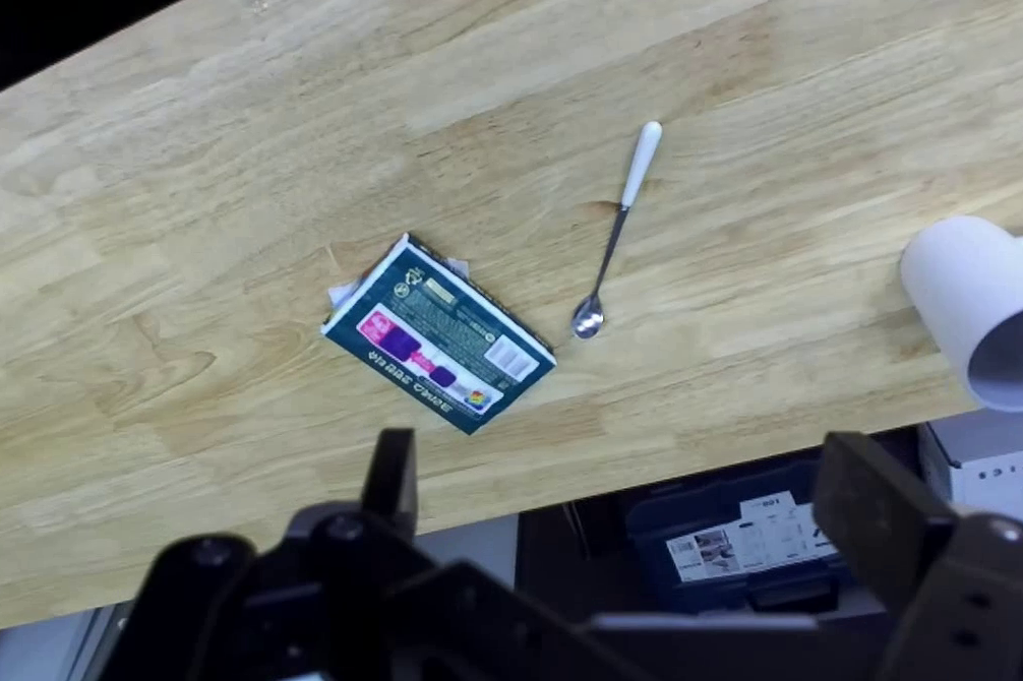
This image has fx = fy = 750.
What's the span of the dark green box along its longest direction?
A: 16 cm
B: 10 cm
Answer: A
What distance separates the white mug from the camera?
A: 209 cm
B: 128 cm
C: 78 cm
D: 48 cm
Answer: D
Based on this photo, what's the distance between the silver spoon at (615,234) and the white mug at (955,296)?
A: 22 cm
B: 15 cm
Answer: A
